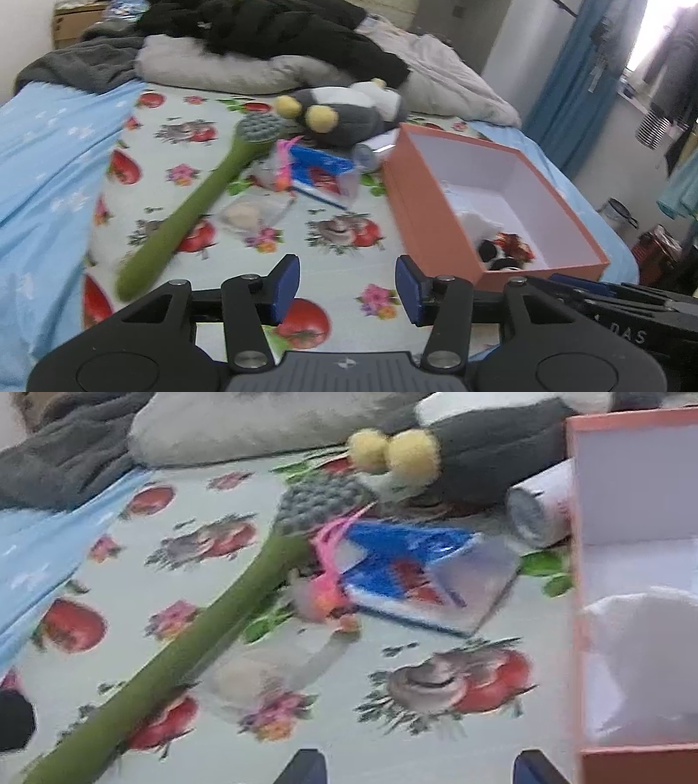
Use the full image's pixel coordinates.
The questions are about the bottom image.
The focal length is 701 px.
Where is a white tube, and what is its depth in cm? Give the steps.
Position in the image: (540, 508)
Edge pixels: (532, 476), (563, 539)
Size in the image = sqrt((563 - 532)^2 + (539 - 476)^2) = 70 px
Physical size: about 5.9 cm
Depth = focal length * physical size / size in the image = 701 * 5.9 / 70 = 59.1 cm
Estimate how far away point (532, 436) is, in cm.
59.8
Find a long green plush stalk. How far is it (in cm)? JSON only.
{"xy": [182, 667], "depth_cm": 53.4}
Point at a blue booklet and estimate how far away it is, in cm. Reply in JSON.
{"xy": [427, 579], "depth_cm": 54.7}
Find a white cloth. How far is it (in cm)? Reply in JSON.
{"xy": [681, 630], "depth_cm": 34.0}
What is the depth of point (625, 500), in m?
0.543
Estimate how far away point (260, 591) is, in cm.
60.1
